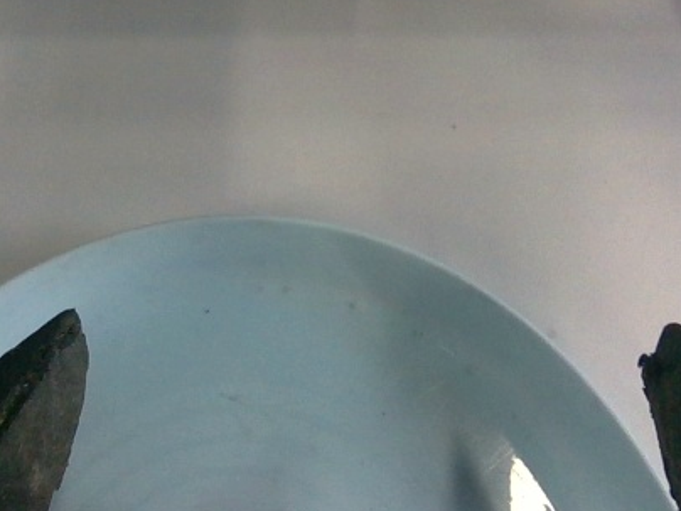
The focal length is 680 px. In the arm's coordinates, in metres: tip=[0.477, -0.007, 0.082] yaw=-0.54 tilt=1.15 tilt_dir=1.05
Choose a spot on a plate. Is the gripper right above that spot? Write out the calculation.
Plate: at (312, 373)
Where the gripper would land: (356, 446)
Error right in the image ≈ -0.010 m
Error up in the image ≈ 0.016 m
Image right, in the arm's axes = (cos(yaw), sin(yaw)) = (cos(-0.54), sin(-0.54)) = (0.858, -0.514)
Image up, in the arm's axes = (-sin(yaw), cos(yaw)) = (0.514, 0.858)
Move = error right × image right + error up × image up = -0.010 × (0.858, -0.514) + 0.016 × (0.514, 0.858) = (0.000, 0.019) m
Target = tip + move = (0.477, -0.007) + (0.000, 0.019) = (0.477, 0.012) m
Distance to move = √(0.000² + 0.019²) = 0.019 m
Lined up (within 0.02 m)? 0.019 < 0.02, so yes
